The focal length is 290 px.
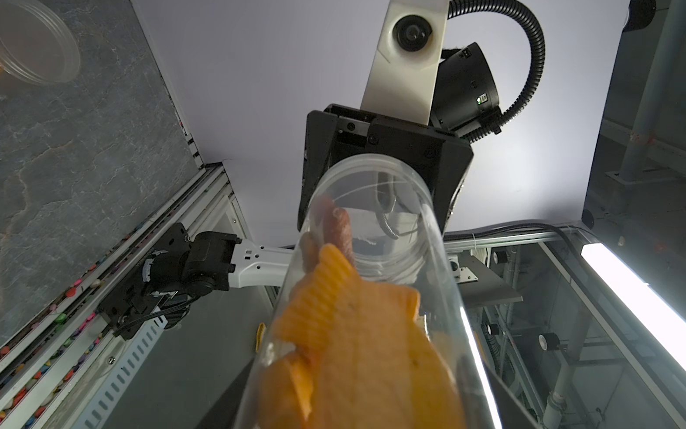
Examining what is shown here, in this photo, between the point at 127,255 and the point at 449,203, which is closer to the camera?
the point at 449,203

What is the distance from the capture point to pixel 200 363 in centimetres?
60.7

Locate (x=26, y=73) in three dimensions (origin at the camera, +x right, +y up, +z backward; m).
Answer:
(-0.258, 0.108, -0.250)

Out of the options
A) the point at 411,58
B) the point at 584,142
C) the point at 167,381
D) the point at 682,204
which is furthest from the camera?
the point at 682,204

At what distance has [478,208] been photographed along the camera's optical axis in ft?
2.45

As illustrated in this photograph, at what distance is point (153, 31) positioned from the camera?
22.00 inches

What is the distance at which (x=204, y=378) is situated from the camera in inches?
24.35

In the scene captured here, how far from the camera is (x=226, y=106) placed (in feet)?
2.17

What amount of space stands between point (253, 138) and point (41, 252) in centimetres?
42.5

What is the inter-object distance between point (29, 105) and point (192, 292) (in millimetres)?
286

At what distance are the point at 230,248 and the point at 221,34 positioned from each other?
1.346 feet

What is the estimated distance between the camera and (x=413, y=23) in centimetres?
14.9

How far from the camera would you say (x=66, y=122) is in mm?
391

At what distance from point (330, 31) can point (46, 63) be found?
1.469 ft

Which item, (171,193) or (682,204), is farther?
(682,204)

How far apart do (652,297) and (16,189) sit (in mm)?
966

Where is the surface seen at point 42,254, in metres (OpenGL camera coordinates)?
(-0.342, -0.042, -0.354)

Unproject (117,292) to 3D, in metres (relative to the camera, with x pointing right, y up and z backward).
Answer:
(-0.316, -0.102, -0.433)

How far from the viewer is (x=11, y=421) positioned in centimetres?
32.1

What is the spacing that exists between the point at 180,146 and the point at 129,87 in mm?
133

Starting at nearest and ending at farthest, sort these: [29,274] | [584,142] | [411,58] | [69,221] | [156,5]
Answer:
[411,58], [29,274], [69,221], [156,5], [584,142]

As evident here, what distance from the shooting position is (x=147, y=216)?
508mm

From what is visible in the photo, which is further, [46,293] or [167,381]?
[167,381]
